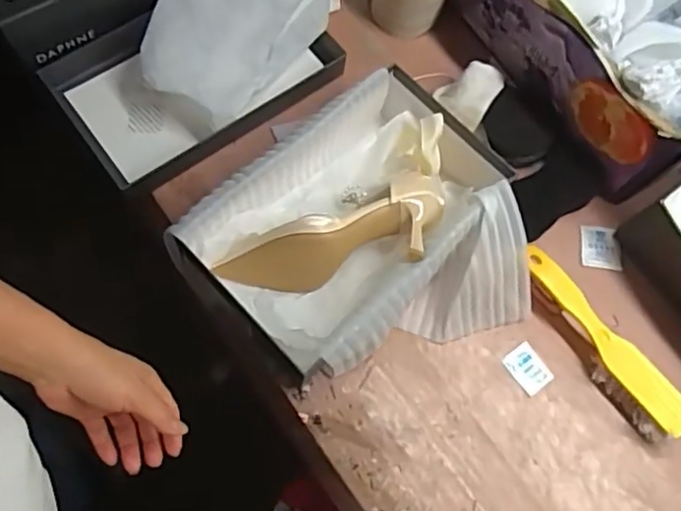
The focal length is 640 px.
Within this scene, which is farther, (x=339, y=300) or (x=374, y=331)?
(x=339, y=300)

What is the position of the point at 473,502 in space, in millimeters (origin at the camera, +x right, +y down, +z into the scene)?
(125, 234, 626)

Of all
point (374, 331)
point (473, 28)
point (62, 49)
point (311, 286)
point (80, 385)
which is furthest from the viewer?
point (473, 28)

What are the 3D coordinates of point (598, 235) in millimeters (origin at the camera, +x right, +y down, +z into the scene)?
(288, -24, 729)

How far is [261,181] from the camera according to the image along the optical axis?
24.22 inches

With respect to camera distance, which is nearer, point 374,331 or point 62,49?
point 374,331

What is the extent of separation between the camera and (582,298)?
0.669 metres

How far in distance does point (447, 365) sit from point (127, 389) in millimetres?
327

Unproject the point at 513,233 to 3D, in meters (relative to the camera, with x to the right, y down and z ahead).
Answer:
(0.176, -0.024, 0.663)

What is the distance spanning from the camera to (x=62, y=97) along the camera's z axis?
708 mm

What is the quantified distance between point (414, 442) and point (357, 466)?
0.060 m

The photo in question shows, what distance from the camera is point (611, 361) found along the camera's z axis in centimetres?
65.9

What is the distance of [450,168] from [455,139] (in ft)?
0.112

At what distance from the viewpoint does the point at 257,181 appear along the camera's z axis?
614 millimetres

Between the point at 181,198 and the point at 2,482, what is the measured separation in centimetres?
37.6

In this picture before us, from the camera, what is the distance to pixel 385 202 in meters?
0.643

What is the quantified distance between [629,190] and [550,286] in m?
0.148

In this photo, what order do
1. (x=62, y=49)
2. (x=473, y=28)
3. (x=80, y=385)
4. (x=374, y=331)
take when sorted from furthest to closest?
(x=473, y=28)
(x=62, y=49)
(x=374, y=331)
(x=80, y=385)

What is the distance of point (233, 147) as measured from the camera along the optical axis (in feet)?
2.365

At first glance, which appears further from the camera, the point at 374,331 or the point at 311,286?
the point at 311,286

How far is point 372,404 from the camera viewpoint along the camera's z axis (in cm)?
64.0

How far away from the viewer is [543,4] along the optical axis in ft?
2.189

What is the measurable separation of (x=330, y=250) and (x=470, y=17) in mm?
367
